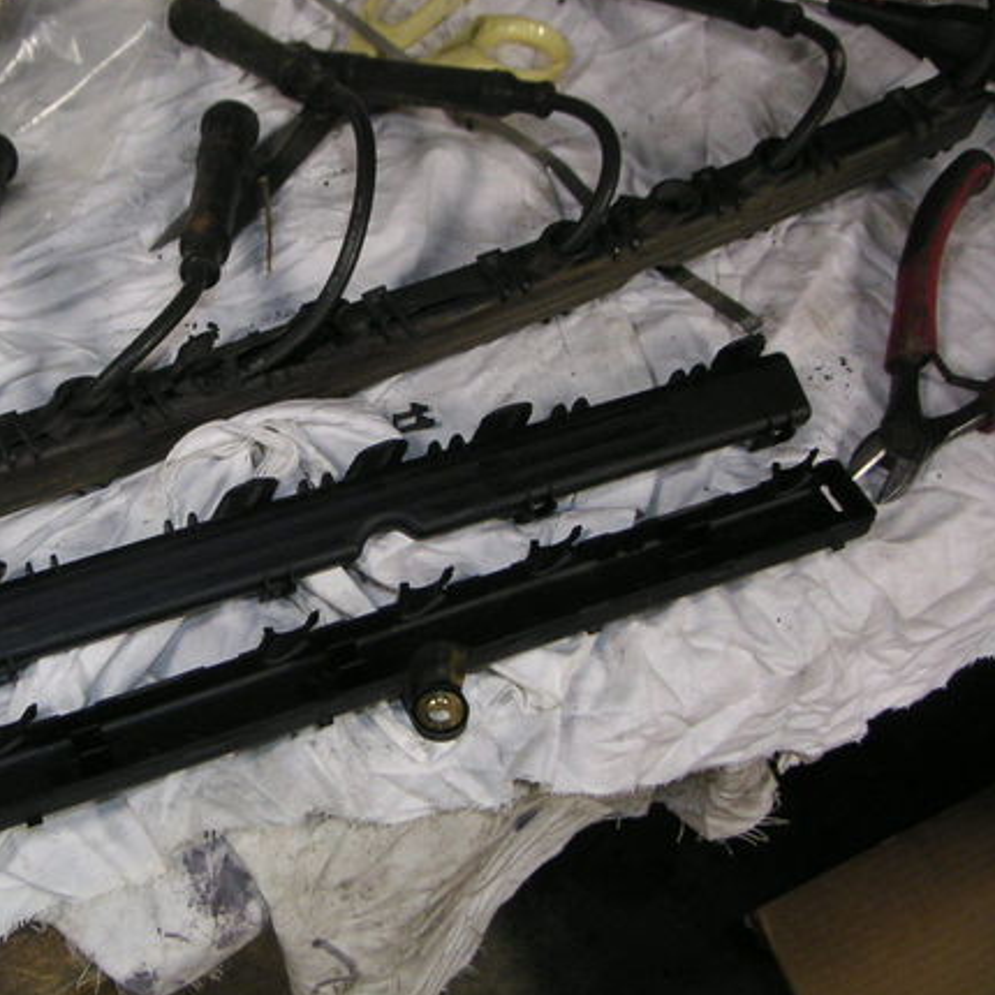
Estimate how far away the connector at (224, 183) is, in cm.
60.5
